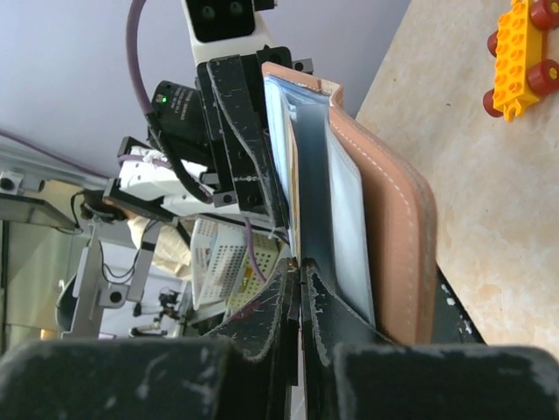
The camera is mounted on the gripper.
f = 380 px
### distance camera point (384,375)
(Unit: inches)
1.2 in.

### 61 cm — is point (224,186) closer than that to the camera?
Yes.

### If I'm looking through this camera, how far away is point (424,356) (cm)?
3.2 cm.

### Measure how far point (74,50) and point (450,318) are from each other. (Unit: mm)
710 mm.

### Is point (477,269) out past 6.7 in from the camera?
Yes.

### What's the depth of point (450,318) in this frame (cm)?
34.4 cm.

